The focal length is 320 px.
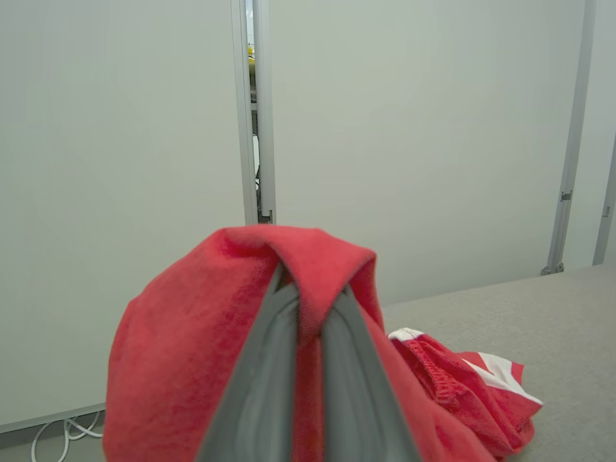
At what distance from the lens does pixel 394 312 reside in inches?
22.19

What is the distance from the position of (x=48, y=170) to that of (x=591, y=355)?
951 millimetres

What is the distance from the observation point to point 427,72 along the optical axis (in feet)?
2.634

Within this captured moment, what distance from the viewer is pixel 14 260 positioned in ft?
2.001

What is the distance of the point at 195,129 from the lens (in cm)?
67.0

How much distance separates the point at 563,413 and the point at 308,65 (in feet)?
2.435

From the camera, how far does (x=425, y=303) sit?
1.929ft

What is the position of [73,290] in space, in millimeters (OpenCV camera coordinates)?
(-499, 126, 660)

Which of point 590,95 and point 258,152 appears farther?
point 590,95

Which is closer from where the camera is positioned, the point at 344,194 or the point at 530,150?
the point at 344,194

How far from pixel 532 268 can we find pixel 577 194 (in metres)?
0.305

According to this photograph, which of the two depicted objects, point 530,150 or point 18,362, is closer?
point 18,362

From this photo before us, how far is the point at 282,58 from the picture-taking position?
684 mm

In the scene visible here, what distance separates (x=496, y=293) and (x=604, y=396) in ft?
0.904

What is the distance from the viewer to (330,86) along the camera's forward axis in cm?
73.5

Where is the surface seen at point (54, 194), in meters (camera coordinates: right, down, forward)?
(-0.500, -0.073, 0.609)

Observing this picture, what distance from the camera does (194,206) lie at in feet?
2.323

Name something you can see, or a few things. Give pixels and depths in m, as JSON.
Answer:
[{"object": "striped garment", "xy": [468, 391], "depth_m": 0.261}]
